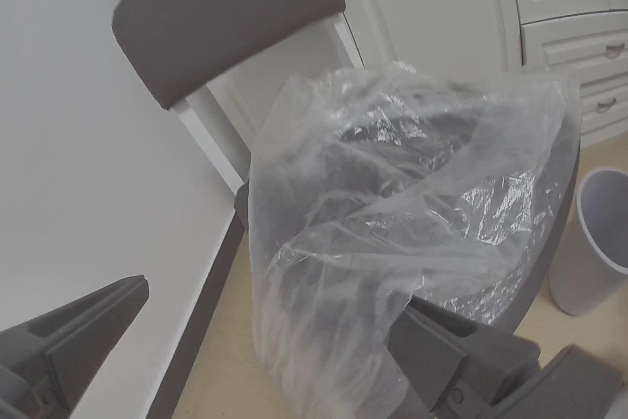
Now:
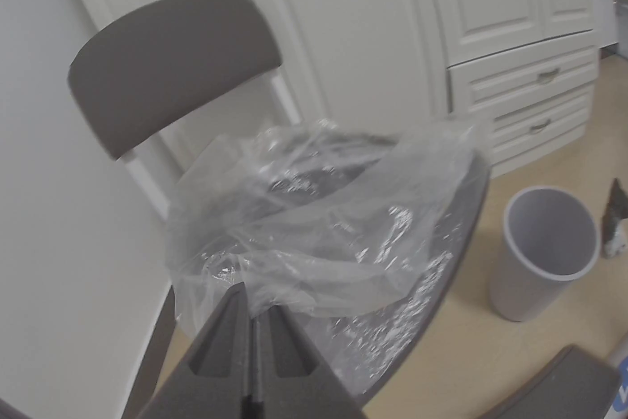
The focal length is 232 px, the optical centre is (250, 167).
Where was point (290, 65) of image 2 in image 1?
[352, 11]
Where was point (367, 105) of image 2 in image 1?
[437, 58]
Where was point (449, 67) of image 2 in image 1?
[522, 25]
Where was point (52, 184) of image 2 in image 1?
[99, 145]
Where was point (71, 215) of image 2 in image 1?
[120, 176]
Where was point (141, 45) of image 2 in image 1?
out of view
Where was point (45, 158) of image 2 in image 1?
[92, 120]
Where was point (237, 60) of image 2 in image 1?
[298, 1]
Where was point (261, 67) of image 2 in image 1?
[325, 10]
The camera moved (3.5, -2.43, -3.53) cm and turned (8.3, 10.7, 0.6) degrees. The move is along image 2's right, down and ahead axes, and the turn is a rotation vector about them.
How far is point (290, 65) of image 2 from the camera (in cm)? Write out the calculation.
In image 1: (352, 11)
Lens distortion: too large to triangulate
Depth ≈ 51.4 cm
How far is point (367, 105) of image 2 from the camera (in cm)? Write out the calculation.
In image 1: (437, 58)
Lens distortion: too large to triangulate
Depth ≈ 53.6 cm
